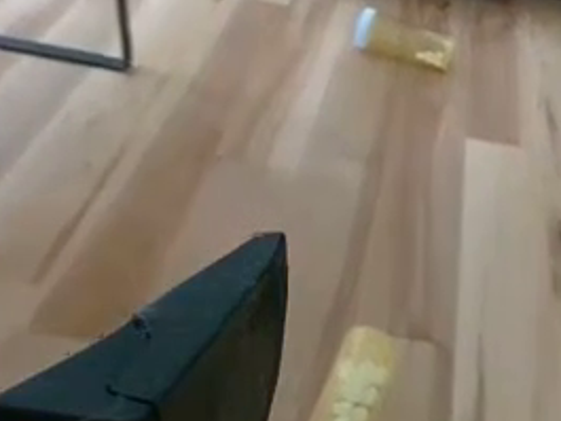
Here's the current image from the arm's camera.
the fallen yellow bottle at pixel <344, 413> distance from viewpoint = 264 mm.
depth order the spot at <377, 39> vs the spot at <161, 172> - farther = The spot at <377, 39>.
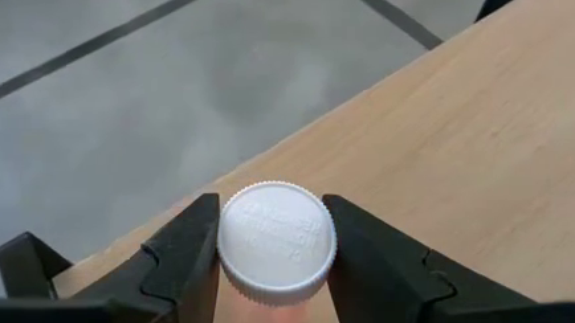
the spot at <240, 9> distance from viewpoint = 1625 mm.
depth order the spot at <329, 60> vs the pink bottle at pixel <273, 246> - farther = The spot at <329, 60>.
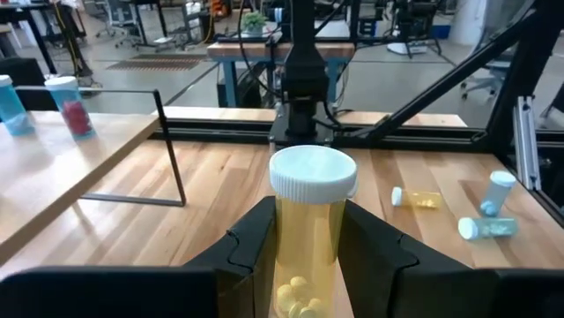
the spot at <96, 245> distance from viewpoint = 367 mm.
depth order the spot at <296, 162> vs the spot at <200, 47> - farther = The spot at <200, 47>.
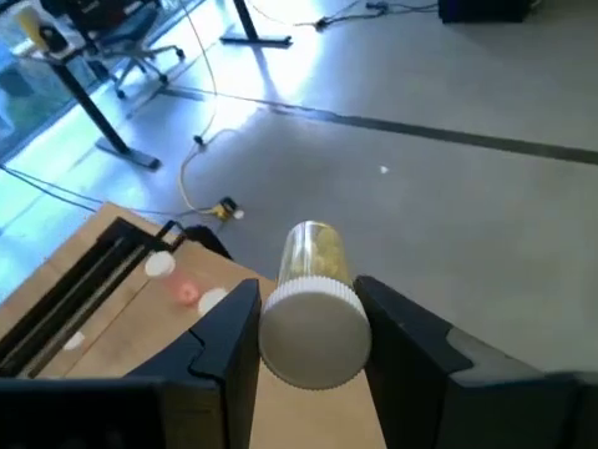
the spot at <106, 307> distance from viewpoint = 616 mm.
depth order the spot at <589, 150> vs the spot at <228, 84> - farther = The spot at <228, 84>.
